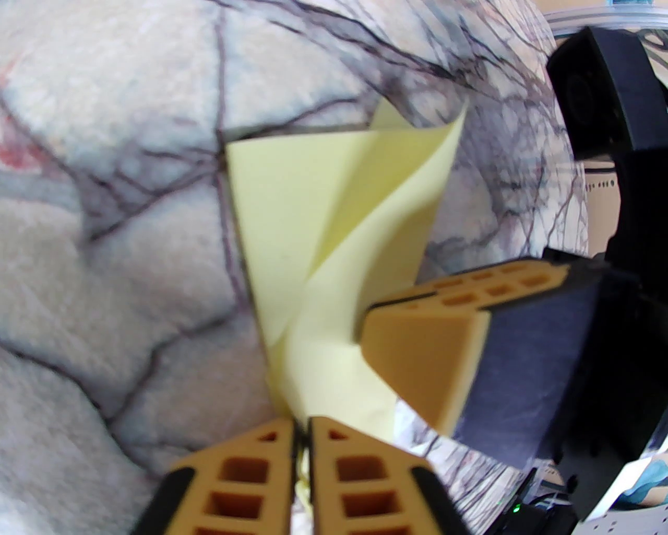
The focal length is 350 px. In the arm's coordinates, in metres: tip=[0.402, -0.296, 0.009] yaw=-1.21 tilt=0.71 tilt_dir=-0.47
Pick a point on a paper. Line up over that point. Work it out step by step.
Paper: at (337, 210)
Spot straight below the gripper: (284, 417)
Offset right in the image ≈ 0.016 m
Offset up in the image ≈ 0.058 m
Image right, in the arm's axes = (cos(yaw), sin(yaw)) = (cos(-1.21), sin(-1.21)) = (0.353, -0.936)
Image up, in the arm's axes = (-sin(yaw), cos(yaw)) = (0.936, 0.353)
Move = offset right × image right + offset up × image up = 0.016 × (0.353, -0.936) + 0.058 × (0.936, 0.353) = (0.060, 0.005) m
Target = tip + move = (0.402, -0.296) + (0.060, 0.005) = (0.462, -0.291) m
Length of the move = √(0.060² + 0.005²) = 0.060 m
Lined up already (within 0.02 m)? 0.060 ≥ 0.02, so no
